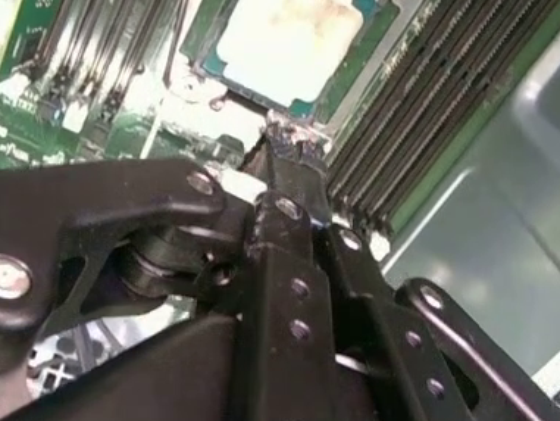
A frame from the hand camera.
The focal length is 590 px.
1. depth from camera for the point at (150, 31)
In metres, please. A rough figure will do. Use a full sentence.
The camera is separated from the point at (150, 31) by 0.21 metres.
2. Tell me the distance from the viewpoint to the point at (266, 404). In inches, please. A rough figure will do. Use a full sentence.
The point at (266, 404) appears at a camera distance of 3 inches.
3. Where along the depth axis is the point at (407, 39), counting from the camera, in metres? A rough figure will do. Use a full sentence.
The camera sees the point at (407, 39) at a depth of 0.22 metres.
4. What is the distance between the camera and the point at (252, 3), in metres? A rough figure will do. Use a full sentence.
The depth of the point at (252, 3) is 0.20 metres.
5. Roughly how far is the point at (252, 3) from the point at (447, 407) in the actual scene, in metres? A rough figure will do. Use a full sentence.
The distance from the point at (252, 3) to the point at (447, 407) is 0.16 metres.
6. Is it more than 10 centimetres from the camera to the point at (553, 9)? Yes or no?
yes
